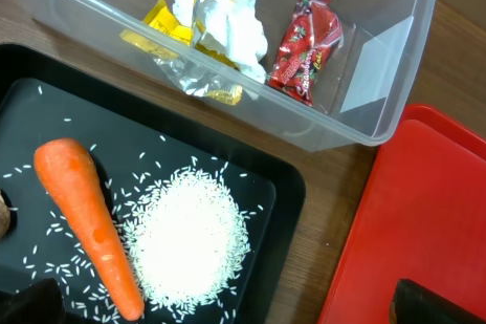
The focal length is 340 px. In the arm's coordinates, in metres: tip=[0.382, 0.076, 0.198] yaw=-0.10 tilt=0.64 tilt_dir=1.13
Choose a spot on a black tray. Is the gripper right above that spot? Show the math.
Black tray: at (27, 102)
Going straight down, the gripper lands at: (169, 247)
Gap right in the picture: about -0.119 m
Gap up in the picture: about 0.118 m
Picture right, in the arm's axes = (cos(yaw), sin(yaw)) = (cos(-0.10), sin(-0.10)) = (0.995, -0.100)
Picture up, in the arm's axes = (-sin(yaw), cos(yaw)) = (0.100, 0.995)
Move = gap right * picture right + gap up * picture up = -0.119 * (0.995, -0.100) + 0.118 * (0.100, 0.995) = (-0.107, 0.129) m
New position = tip + move = (0.382, 0.076) + (-0.107, 0.129) = (0.275, 0.205) m
Length of the move = sqrt((-0.107)^2 + 0.129^2) = 0.168 m
Lined up (within 0.02 m)? 0.168 >= 0.02, so no
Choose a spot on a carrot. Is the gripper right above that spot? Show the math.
Carrot: at (63, 159)
Going straight down, the gripper lands at: (169, 247)
Gap right in the picture: about -0.081 m
Gap up in the picture: about 0.064 m
Picture right, in the arm's axes = (cos(yaw), sin(yaw)) = (cos(-0.10), sin(-0.10)) = (0.995, -0.100)
Picture up, in the arm's axes = (-sin(yaw), cos(yaw)) = (0.100, 0.995)
Move = gap right * picture right + gap up * picture up = -0.081 * (0.995, -0.100) + 0.064 * (0.100, 0.995) = (-0.074, 0.072) m
New position = tip + move = (0.382, 0.076) + (-0.074, 0.072) = (0.308, 0.148) m
Length of the move = sqrt((-0.074)^2 + 0.072^2) = 0.103 m
Lined up (within 0.02 m)? 0.103 >= 0.02, so no
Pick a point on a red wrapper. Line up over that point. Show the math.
Red wrapper: at (314, 33)
Going straight down, the gripper lands at: (169, 247)
Gap right in the picture: about 0.127 m
Gap up in the picture: about 0.200 m
Picture right, in the arm's axes = (cos(yaw), sin(yaw)) = (cos(-0.10), sin(-0.10)) = (0.995, -0.100)
Picture up, in the arm's axes = (-sin(yaw), cos(yaw)) = (0.100, 0.995)
Move = gap right * picture right + gap up * picture up = 0.127 * (0.995, -0.100) + 0.200 * (0.100, 0.995) = (0.146, 0.186) m
New position = tip + move = (0.382, 0.076) + (0.146, 0.186) = (0.528, 0.262) m
Length of the move = sqrt(0.146^2 + 0.186^2) = 0.236 m
Lined up before the move (within 0.02 m)? 0.236 >= 0.02, so no
